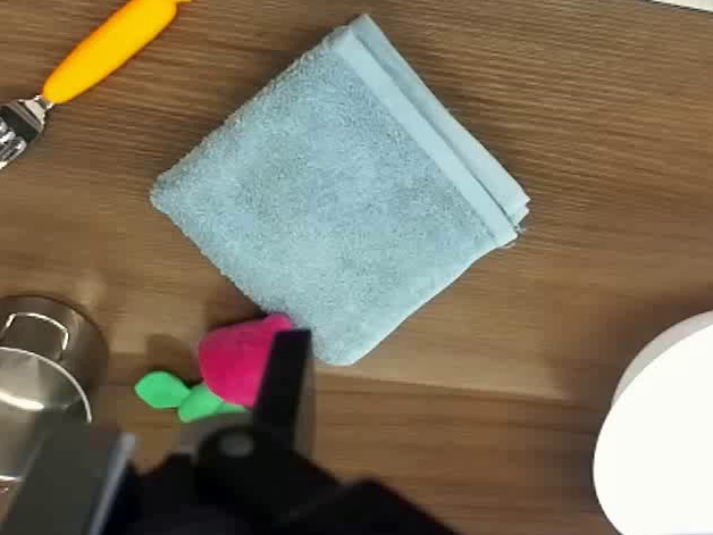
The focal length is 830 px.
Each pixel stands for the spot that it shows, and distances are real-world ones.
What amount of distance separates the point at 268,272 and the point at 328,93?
0.395ft

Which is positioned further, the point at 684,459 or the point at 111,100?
the point at 684,459

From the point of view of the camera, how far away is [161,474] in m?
0.118

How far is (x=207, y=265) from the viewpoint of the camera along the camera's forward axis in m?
0.536

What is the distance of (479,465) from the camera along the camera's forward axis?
24.68 inches

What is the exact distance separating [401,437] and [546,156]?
0.769 ft

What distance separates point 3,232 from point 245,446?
1.480 feet

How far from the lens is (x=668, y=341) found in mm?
529

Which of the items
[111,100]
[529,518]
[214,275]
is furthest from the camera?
[529,518]

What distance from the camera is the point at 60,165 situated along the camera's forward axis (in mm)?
499

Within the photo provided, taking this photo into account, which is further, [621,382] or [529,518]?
[529,518]

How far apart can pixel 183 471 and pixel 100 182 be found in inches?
16.58

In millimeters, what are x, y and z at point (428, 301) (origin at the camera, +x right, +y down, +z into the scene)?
(48, 23, 556)

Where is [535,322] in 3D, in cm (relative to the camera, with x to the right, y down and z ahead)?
(12.3, 3.8, 56.8)

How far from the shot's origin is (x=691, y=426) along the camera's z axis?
1.927ft

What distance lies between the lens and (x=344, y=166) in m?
0.486

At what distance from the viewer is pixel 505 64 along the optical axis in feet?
1.570

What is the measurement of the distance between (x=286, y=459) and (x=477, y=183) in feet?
1.288

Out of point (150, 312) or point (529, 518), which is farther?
point (529, 518)

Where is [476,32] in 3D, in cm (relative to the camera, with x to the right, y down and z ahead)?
(6.8, -13.4, 46.9)

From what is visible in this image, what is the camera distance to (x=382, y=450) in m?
0.615

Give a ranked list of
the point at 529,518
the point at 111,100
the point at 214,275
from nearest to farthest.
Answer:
the point at 111,100 → the point at 214,275 → the point at 529,518

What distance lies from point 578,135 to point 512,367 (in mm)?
174
